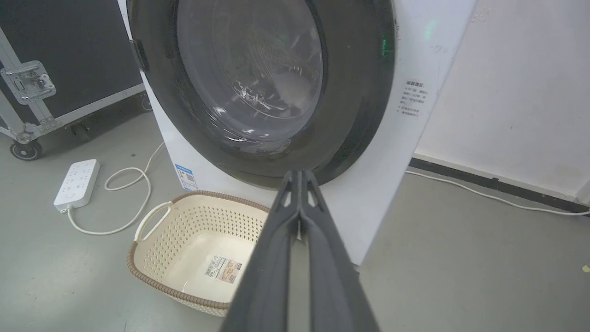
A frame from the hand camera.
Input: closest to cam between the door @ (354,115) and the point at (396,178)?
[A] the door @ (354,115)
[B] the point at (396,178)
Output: A
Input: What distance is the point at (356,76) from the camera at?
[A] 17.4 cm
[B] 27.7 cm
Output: B
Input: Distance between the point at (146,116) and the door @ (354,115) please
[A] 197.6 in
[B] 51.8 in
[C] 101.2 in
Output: B
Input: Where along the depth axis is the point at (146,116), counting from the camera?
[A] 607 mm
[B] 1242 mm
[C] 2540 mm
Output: B
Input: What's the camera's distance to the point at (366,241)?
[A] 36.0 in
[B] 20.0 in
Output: B
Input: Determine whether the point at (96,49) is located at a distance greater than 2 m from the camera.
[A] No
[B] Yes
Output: A
